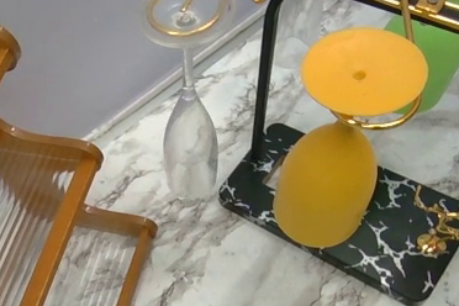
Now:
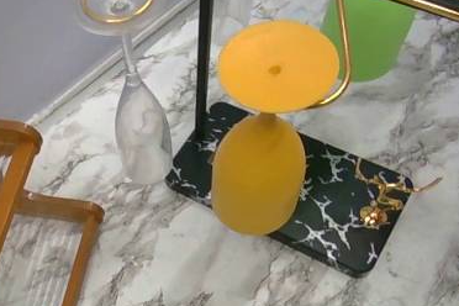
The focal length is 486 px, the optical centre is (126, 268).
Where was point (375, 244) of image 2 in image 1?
[432, 273]
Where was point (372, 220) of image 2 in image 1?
[429, 248]
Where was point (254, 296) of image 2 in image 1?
out of view
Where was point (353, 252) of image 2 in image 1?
[408, 280]
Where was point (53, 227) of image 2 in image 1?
[107, 240]
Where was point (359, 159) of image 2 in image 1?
[419, 186]
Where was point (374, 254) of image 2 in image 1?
[430, 283]
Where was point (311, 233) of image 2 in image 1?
[365, 259]
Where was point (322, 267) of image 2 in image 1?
[375, 293]
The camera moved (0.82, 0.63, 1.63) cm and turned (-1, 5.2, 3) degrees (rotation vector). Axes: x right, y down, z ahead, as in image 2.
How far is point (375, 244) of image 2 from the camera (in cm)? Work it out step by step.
In image 1: (432, 273)
Lens distortion: small
Without the rotation = (432, 273) rotated by (1, -5.2, -3) degrees = (373, 250)
Disparity in y = 250 − 244 = 6 px, too small to triangulate
Estimated depth ≈ 52.9 cm
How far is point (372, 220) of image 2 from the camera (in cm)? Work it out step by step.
In image 1: (429, 248)
Lens distortion: small
Without the rotation = (429, 248) rotated by (1, -5.2, -3) degrees = (370, 227)
Disparity in y = 227 − 220 = 7 px, too small to triangulate
Estimated depth ≈ 54.0 cm
